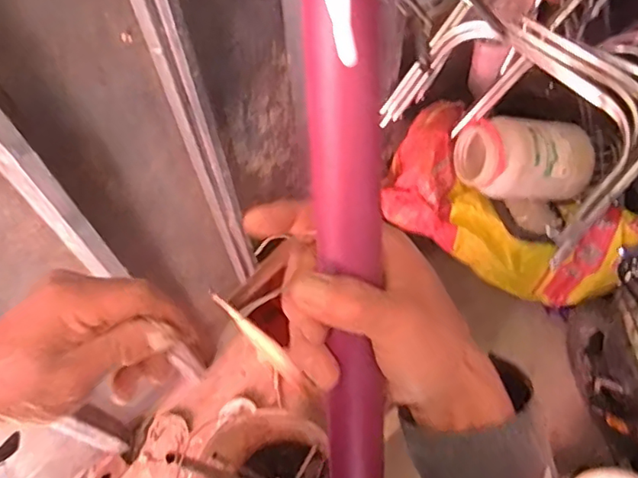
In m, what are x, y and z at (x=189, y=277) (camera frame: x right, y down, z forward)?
(-0.266, 0.074, 1.165)

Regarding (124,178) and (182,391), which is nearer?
(124,178)

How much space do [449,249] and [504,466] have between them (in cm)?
103.0

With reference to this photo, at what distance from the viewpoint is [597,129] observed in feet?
4.446

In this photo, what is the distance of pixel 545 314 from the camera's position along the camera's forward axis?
5.031 ft

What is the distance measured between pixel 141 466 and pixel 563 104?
5.083 feet

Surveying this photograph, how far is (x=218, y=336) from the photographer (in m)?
1.502

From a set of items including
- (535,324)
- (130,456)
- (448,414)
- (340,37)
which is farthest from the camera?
(535,324)

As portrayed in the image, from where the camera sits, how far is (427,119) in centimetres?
136.1

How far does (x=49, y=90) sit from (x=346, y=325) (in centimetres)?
54.9

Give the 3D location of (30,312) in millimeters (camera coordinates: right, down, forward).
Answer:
(-160, 39, 317)

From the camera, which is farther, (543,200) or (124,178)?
(543,200)

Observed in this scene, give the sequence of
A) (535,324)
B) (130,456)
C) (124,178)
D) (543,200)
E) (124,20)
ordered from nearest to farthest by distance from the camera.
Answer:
(124,20), (124,178), (543,200), (130,456), (535,324)

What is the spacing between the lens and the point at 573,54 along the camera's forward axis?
1162mm

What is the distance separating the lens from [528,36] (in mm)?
1191

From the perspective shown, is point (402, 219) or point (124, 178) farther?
point (402, 219)

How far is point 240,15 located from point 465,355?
0.647 metres

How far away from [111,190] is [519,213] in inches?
34.27

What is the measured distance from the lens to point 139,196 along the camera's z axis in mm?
908

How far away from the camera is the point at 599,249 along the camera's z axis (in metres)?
1.298

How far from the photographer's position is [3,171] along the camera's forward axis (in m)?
0.641

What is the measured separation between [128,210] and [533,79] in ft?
4.535

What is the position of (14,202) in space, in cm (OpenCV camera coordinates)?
(-38.8, -5.0, 70.9)
